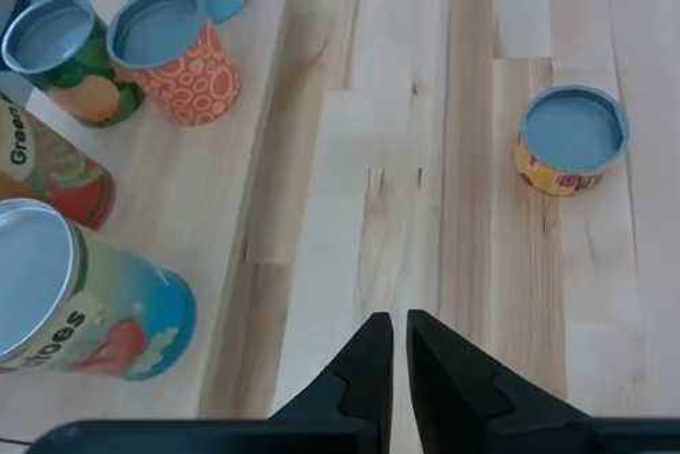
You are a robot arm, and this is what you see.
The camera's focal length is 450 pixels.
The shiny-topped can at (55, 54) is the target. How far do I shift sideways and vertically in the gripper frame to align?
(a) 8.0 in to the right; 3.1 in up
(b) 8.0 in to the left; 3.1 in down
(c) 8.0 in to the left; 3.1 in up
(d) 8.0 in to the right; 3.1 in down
c
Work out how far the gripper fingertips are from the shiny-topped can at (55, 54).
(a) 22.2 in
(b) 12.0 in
b
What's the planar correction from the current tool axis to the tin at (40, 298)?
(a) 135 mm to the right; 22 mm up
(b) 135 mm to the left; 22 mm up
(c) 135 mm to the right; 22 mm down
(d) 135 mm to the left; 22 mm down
d
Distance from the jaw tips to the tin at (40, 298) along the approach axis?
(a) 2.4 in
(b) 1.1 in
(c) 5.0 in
a
